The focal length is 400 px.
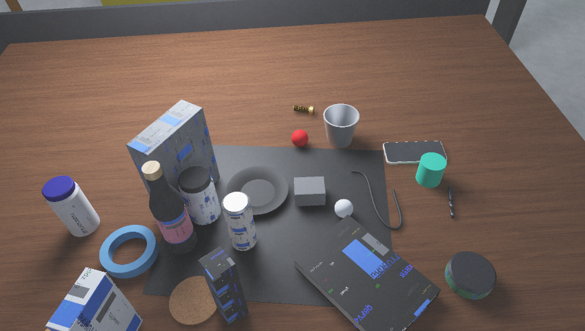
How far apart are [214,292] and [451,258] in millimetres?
441

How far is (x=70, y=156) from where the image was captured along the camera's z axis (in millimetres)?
1024

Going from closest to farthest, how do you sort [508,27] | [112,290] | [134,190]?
[112,290] < [134,190] < [508,27]

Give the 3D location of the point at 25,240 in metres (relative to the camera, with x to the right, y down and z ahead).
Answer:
(-0.568, 0.159, 0.856)

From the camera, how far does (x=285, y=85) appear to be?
1199 mm

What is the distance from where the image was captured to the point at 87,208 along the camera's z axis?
2.712 feet

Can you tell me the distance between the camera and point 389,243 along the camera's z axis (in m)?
0.82

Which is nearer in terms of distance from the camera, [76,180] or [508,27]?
[76,180]

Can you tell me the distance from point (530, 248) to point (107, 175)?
3.118ft

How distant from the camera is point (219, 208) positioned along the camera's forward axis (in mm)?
872

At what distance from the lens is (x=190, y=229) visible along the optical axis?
796mm

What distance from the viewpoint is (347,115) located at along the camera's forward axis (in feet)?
3.32

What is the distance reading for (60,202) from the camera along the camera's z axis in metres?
0.77

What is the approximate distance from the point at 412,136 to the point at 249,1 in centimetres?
73.6

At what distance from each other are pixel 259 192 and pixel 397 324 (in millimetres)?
403

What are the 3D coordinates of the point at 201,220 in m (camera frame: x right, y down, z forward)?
(-0.191, 0.115, 0.847)

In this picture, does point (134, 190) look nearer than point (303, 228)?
No
